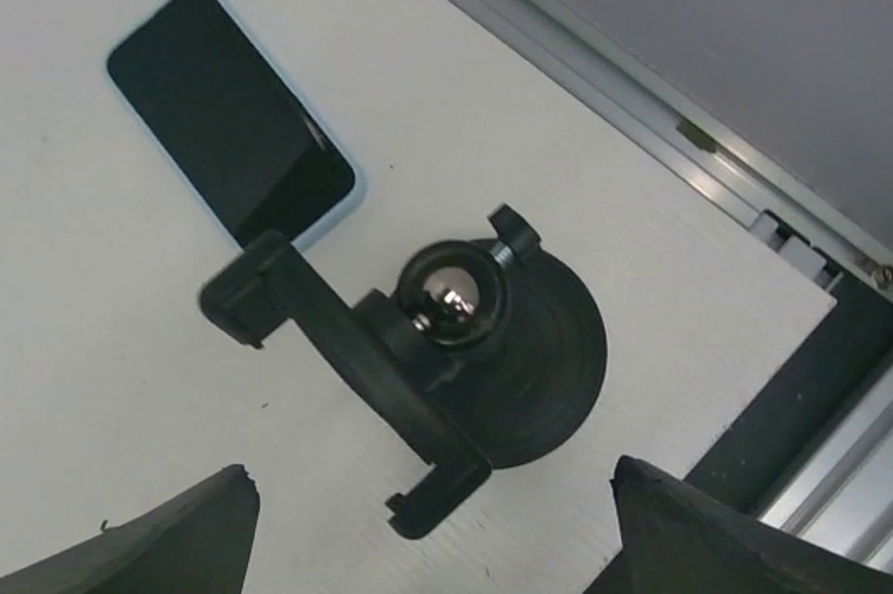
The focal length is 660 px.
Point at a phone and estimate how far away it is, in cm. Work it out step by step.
Pixel: (218, 105)
Opposite edges: (148, 20), (321, 234)
Apparent size = sqrt((321 - 148)^2 + (234 - 20)^2) = 275 px
Real size ≈ 14.3 cm
Depth = focal length * real size / apparent size = 660 * 14.3 / 275 = 34.3 cm
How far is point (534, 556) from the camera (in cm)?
31.8
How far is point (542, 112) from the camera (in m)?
0.320
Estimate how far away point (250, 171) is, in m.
0.325
